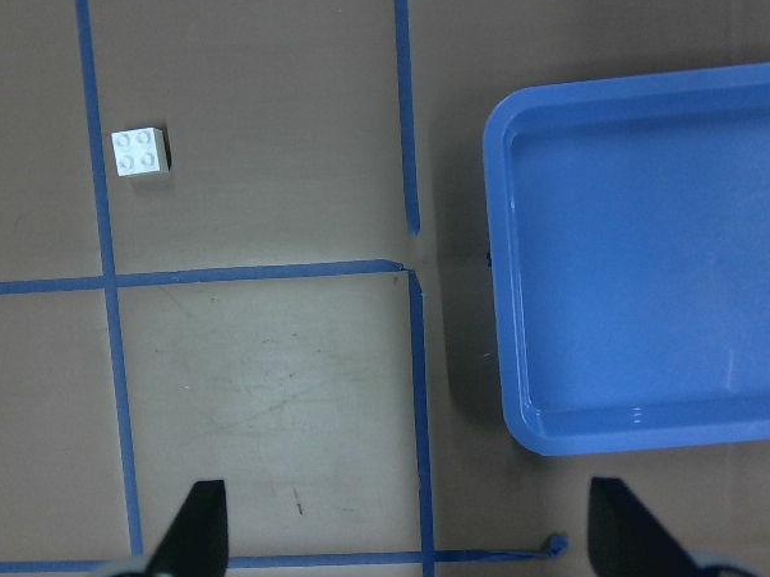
Q: If this photo were rotated 90 degrees clockwise, would the block at 138,148 end up nearer the bottom or top?
[A] bottom [B] top
A: [B] top
Q: Which half of a mirrored copy of this photo contains the shallow rectangular blue plastic tray at 630,184, left or right?
[A] left [B] right
A: [A] left
